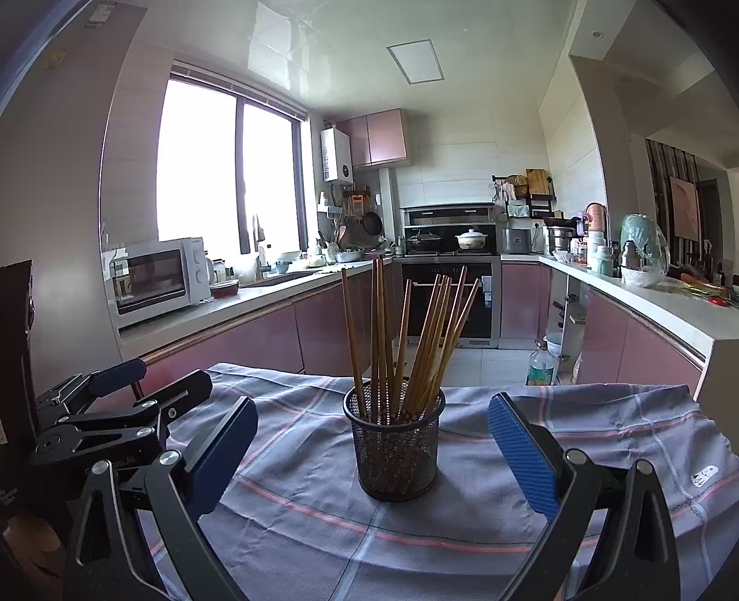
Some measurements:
[request] Compare the depth of the spot at pixel [297, 133] and the spot at pixel [435, 542]; which is closer to the camera?
[reply] The spot at pixel [435, 542].
[request] Compare the depth of the spot at pixel [598, 213] and the spot at pixel [245, 368]; which is closer to the camera?
[reply] The spot at pixel [245, 368].
[request] Compare the depth of the spot at pixel [285, 320] and the spot at pixel [278, 259]; which is closer to the camera?
[reply] The spot at pixel [285, 320].
